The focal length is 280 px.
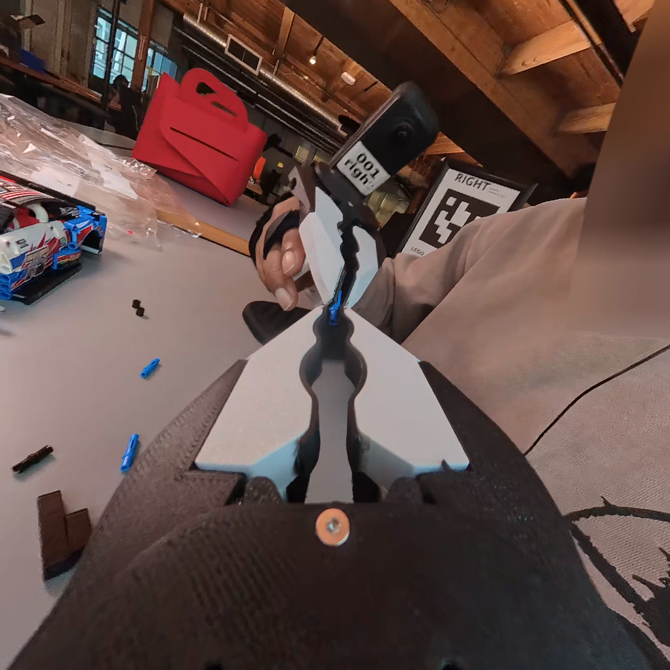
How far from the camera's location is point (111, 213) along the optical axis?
0.441 metres

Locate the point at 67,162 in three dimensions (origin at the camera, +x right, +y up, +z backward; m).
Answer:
(-0.383, 0.247, -0.402)

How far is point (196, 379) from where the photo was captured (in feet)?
0.844

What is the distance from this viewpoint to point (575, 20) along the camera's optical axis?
234.3 cm

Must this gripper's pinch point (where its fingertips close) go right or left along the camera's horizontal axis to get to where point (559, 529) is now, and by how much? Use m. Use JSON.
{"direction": "right", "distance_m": 0.043}

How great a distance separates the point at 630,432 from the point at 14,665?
0.839 ft

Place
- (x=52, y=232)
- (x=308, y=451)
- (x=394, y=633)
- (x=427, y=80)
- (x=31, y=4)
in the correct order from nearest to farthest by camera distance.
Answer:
(x=394, y=633) → (x=308, y=451) → (x=52, y=232) → (x=427, y=80) → (x=31, y=4)

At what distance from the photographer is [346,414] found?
1.043ft

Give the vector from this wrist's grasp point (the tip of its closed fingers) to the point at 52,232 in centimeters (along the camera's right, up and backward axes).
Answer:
(-27.6, 8.6, -12.2)

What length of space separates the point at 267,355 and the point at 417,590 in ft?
0.242

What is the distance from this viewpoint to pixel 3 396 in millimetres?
171

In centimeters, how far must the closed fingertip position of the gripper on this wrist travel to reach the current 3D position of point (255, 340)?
23.7

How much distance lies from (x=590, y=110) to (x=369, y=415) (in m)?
5.425

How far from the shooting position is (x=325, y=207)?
0.638 feet

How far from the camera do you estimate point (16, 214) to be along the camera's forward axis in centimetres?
23.8

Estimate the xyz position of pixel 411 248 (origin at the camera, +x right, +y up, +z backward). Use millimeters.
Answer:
(230, 259, -844)

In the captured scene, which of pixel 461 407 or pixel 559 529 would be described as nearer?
pixel 559 529

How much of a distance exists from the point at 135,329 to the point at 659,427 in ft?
1.323

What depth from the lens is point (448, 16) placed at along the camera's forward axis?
3.096 m

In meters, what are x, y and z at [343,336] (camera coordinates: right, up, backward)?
(0.013, -0.002, -0.432)

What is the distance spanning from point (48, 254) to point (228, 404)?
32.6cm

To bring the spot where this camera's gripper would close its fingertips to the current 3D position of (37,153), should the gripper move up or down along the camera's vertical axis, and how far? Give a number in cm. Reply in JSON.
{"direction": "up", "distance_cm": 22.9}

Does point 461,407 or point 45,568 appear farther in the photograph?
point 45,568

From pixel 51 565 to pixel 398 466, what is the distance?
0.158m

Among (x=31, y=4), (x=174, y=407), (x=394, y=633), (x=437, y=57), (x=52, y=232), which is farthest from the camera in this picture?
(x=31, y=4)

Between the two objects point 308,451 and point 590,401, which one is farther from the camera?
point 590,401

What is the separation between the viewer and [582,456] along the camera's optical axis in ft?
0.583
